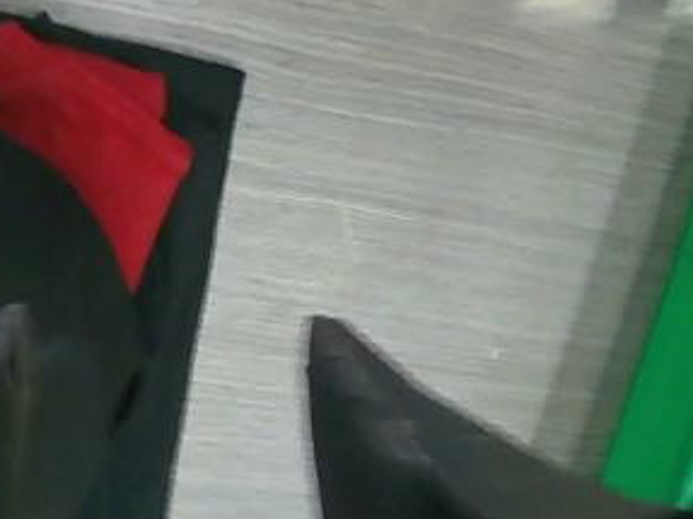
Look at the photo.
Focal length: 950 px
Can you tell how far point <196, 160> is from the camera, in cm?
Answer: 33 cm
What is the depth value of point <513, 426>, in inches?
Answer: 17 in
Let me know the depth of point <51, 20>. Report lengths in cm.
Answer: 32 cm
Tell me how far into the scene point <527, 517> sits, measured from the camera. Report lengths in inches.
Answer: 3 in
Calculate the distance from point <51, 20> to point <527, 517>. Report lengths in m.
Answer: 0.29 m
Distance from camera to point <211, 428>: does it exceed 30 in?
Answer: No
